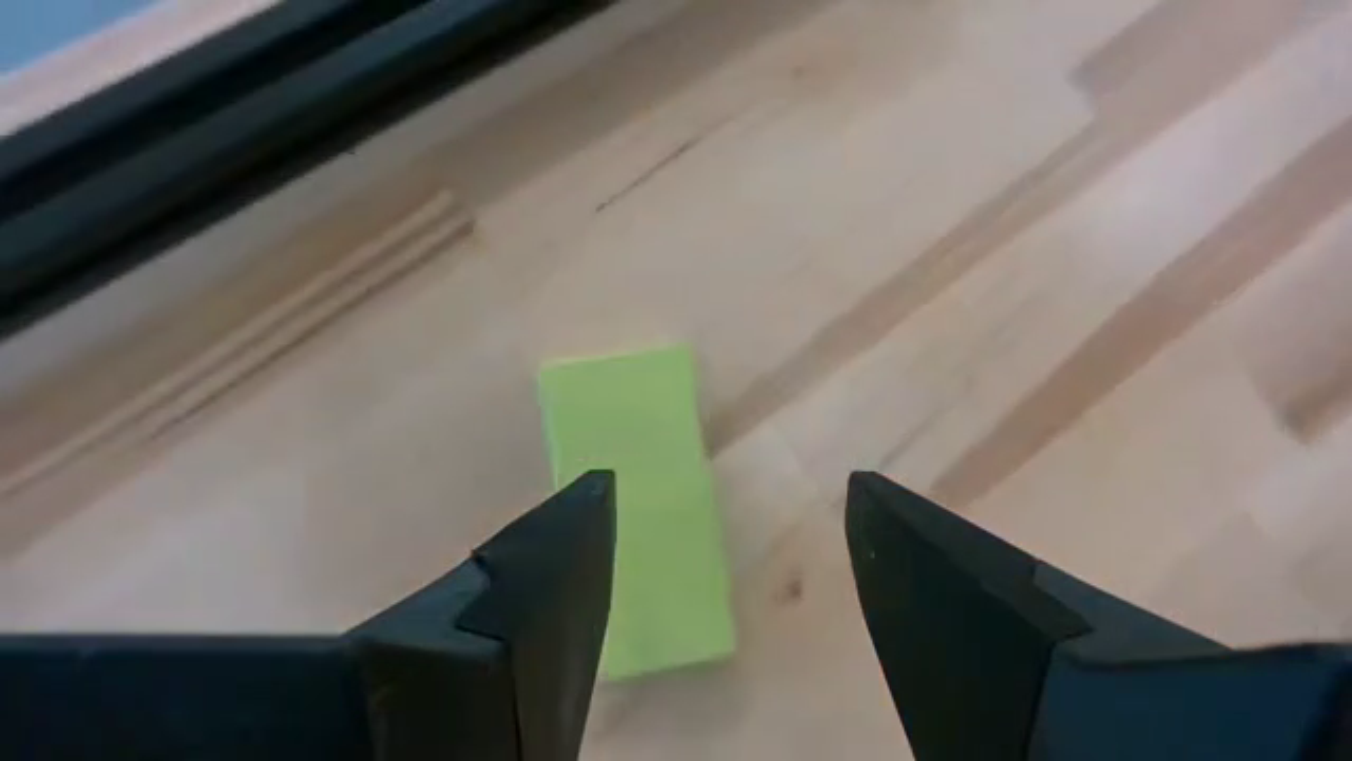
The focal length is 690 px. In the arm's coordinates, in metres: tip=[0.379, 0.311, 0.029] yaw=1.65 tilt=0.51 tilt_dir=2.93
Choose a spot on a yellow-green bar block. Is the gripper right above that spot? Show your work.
Yellow-green bar block: pixel (632, 508)
Spot straight below the gripper: (711, 501)
Offset right in the picture ≈ -0.015 m
Offset up in the picture ≈ -0.002 m
Picture right, in the arm's axes = (cos(yaw), sin(yaw)) = (cos(1.65), sin(1.65)) = (-0.079, 0.997)
Picture up, in the arm's axes = (-sin(yaw), cos(yaw)) = (-0.997, -0.079)
Move = offset right * picture right + offset up * picture up = -0.015 * (-0.079, 0.997) + (-0.002) * (-0.997, -0.079) = (0.003, -0.015) m
Goal = tip + move = (0.379, 0.311) + (0.003, -0.015) = (0.382, 0.296) m
Length of the move = sqrt(0.003^2 + (-0.015)^2) = 0.015 m
Lined up (within 0.02 m)? 0.015 < 0.02, so yes
